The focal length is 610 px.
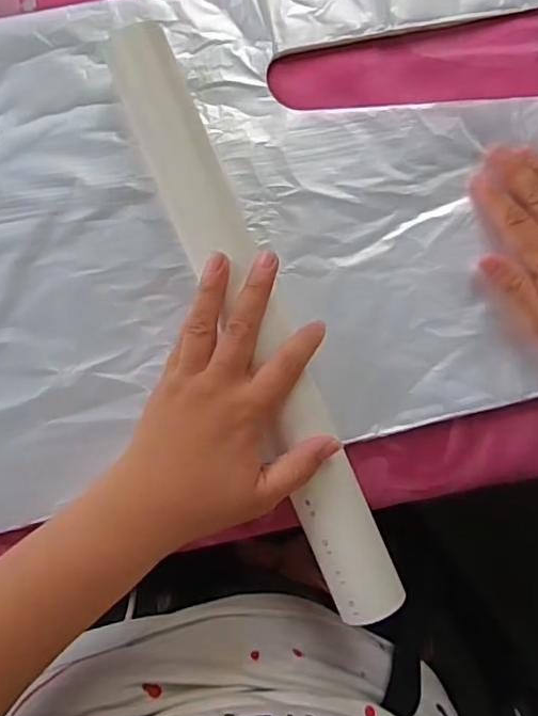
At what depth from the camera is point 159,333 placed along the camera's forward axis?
371 mm

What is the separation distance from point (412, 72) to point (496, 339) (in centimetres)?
18.3

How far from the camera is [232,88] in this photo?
1.245 feet

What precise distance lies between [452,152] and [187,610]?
0.34 m

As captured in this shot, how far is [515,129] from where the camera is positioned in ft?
1.27

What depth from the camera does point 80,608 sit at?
306 mm

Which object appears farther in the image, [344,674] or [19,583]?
[344,674]

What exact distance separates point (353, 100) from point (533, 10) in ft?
0.47

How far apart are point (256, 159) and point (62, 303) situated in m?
0.15

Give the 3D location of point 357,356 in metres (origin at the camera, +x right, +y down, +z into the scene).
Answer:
(0.055, -0.001, 0.383)

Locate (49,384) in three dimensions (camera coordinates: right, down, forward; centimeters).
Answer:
(-13.2, 1.5, 36.4)

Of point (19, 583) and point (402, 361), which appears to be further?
point (402, 361)

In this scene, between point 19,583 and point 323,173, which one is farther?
point 323,173

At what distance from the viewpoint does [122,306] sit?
367mm

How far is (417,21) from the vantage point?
38.8 centimetres

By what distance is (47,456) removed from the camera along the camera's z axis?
0.36 m

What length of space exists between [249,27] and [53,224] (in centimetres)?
17.7

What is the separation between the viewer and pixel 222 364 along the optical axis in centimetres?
32.6

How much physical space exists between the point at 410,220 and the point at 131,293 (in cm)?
18.3

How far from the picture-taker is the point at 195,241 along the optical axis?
0.35 m

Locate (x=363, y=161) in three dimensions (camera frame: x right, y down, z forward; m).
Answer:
(0.060, -0.126, 0.382)
